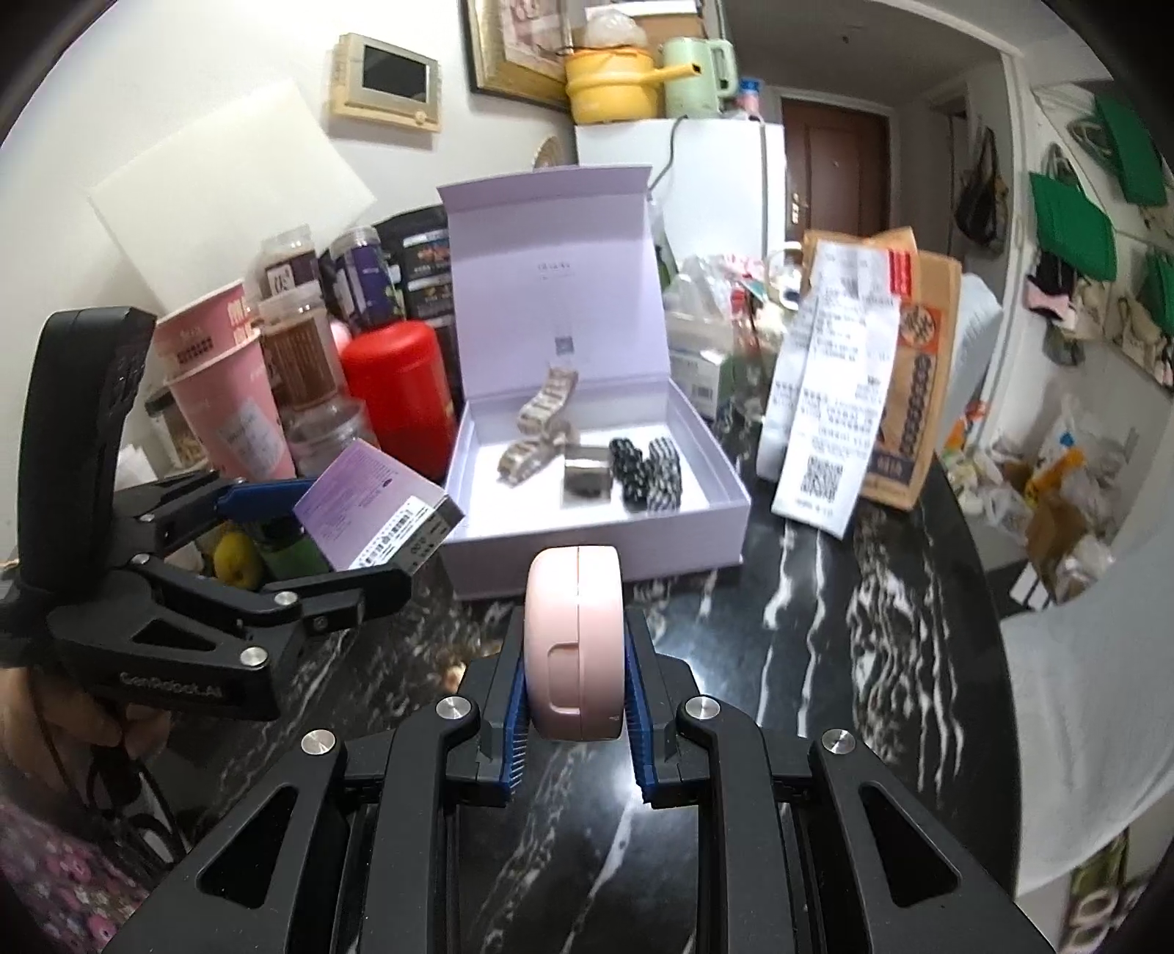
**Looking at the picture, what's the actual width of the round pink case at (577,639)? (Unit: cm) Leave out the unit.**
2.1

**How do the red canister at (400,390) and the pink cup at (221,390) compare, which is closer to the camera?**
pink cup

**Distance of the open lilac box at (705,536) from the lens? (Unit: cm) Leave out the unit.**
31.4

